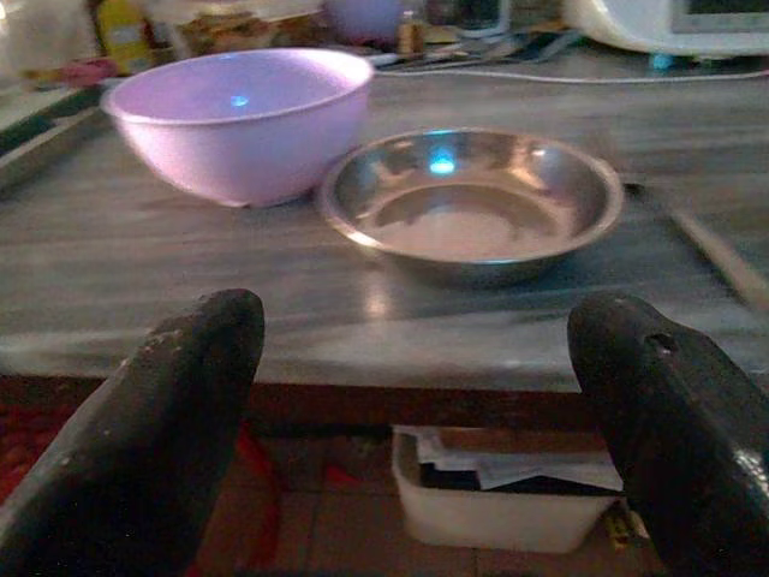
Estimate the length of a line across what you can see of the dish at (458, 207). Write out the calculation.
Actual span ~ 13.8 cm
Endpoints: (320, 207), (621, 207)
Apparent span = 621 - 320 = 301 px
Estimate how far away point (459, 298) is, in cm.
21.7
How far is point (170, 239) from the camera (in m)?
0.264
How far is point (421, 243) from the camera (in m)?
0.249
